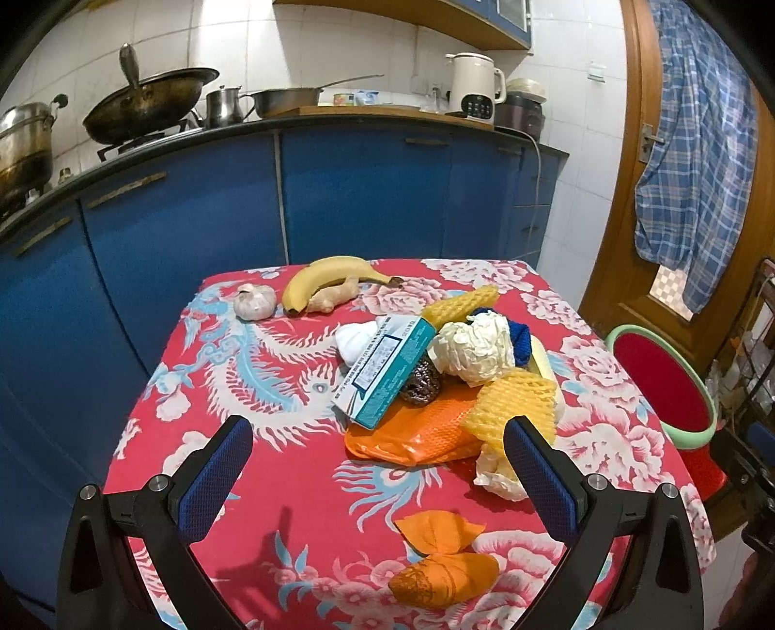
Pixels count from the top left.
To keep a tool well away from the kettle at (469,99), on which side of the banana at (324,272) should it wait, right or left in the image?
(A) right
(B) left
B
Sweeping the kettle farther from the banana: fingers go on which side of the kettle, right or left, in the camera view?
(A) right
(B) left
B
